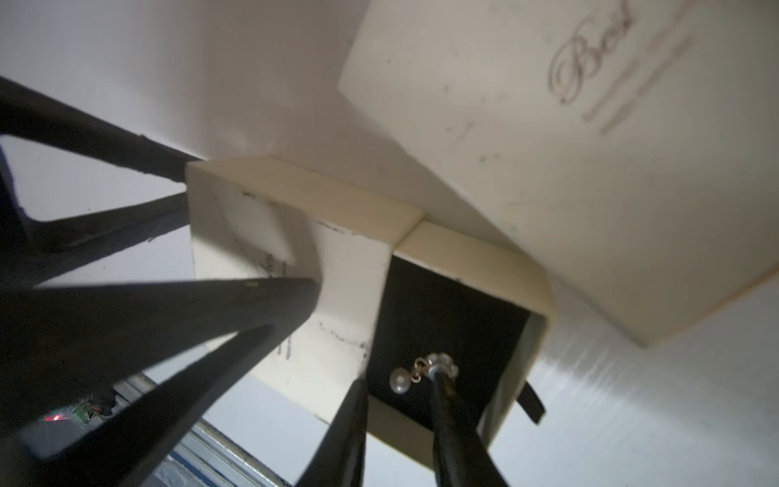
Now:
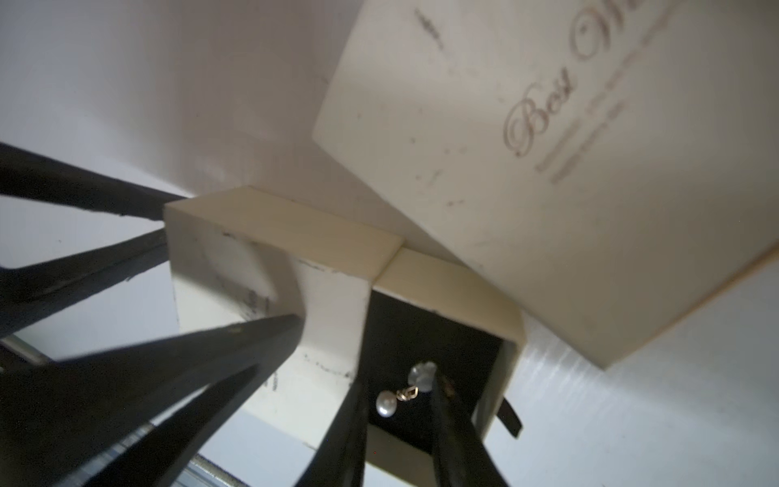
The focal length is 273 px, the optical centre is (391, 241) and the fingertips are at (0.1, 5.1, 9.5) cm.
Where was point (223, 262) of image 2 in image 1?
[242, 224]
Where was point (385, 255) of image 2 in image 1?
[407, 224]
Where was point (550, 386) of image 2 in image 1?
[574, 375]
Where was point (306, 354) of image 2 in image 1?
[321, 323]
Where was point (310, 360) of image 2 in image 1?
[324, 329]
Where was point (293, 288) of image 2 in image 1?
[311, 251]
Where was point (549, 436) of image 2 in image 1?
[571, 428]
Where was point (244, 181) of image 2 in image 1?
[266, 151]
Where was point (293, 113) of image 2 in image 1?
[316, 78]
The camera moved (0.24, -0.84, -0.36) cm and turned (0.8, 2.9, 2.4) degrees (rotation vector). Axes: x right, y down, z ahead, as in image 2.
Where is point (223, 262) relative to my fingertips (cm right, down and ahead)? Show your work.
In image 1: (242, 224)
Lens distortion: small
Corrected for the turn = (242, 224) rotated by (-0.8, -2.9, -2.4) degrees = (223, 234)
Parallax in y = 234 − 262 = -28 px
Pixels from centre = 234 − 241 = -7 px
Depth = (focal length × move down − pixels from centre × move ahead) ÷ parallax = (273 × (-0.84) − (-7) × (-0.36)) ÷ (-28) = (-229.32 − 2.52) ÷ (-28) = -231.84 ÷ (-28) = 8.3 cm
Right of the camera = (x − centre x) × depth ÷ focal length = (223 − 391) × 8.3 ÷ 273 = -5.1 cm
Down from the camera = (y − centre y) × depth ÷ focal length = (262 − 241) × 8.3 ÷ 273 = 0.6 cm
Offset = (right, down, depth) − fingertips = (-5.1, 0.6, 8.3) − (0.1, 5.1, 9.5) = (-5.2, -4.5, -1.2) cm
Is that point where the fingertips would close? no
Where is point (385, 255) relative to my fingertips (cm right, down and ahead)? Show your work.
In image 1: (407, 224)
Lens distortion: small
Corrected for the turn = (407, 224) rotated by (-0.8, -2.9, -2.4) degrees = (393, 227)
Parallax in y = 227 − 255 = -28 px
Pixels from centre = 227 − 241 = -14 px
Depth = (focal length × move down − pixels from centre × move ahead) ÷ parallax = (273 × (-0.84) − (-14) × (-0.36)) ÷ (-28) = (-229.32 − 5.04) ÷ (-28) = -234.36 ÷ (-28) = 8.4 cm
Right of the camera = (x − centre x) × depth ÷ focal length = (385 − 391) × 8.4 ÷ 273 = -0.2 cm
Down from the camera = (y − centre y) × depth ÷ focal length = (255 − 241) × 8.4 ÷ 273 = 0.4 cm
Offset = (right, down, depth) − fingertips = (-0.2, 0.4, 8.4) − (0.1, 5.1, 9.5) = (-0.3, -4.7, -1.1) cm
Is that point where the fingertips would close? no
